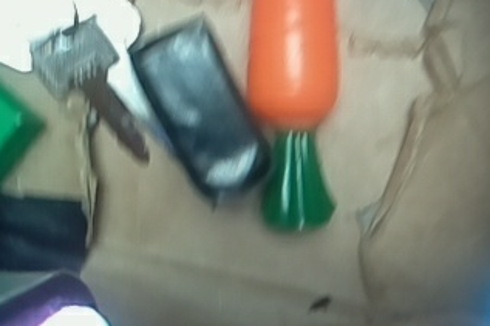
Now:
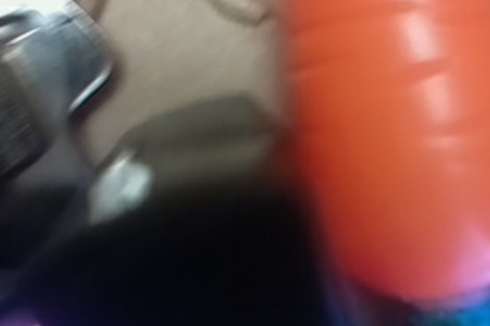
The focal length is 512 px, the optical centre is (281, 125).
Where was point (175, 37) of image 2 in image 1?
[166, 9]
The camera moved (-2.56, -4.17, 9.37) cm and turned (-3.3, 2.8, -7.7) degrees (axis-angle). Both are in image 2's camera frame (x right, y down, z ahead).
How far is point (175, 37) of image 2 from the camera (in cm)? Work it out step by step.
Same point in image 1: (166, 9)
Lens distortion: small
Corrected for the turn = (166, 9) rotated by (3.3, -2.8, 7.7) degrees = (157, -40)
Shift in y = -40 - 37 = -77 px
Pixels from centre = -40 - 125 = -165 px
Depth = (focal length * move down - pixels from centre * move ahead) / shift = (512 * (-4.17) - (-165) * 9.37) / (-77) = (-2135.04 - (-1546.05)) / (-77) = -588.99 / (-77) = 7.6 cm
